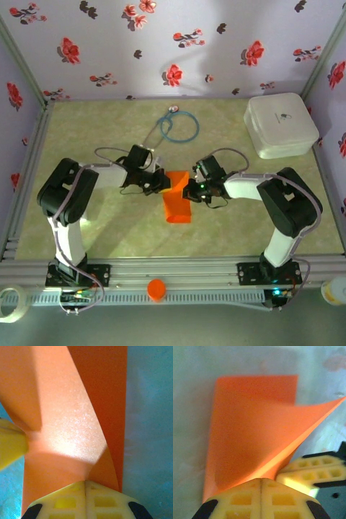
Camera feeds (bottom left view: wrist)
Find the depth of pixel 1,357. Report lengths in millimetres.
Pixel 1,357 sits about 120 millimetres away.
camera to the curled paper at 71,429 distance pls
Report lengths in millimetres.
That's 89 millimetres.
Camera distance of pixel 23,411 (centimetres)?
The depth is 11.7 centimetres.
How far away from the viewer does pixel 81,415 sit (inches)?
Roughly 3.2 inches.
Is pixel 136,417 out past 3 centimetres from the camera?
Yes.
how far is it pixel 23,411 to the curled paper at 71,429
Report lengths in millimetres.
roughly 54 millimetres
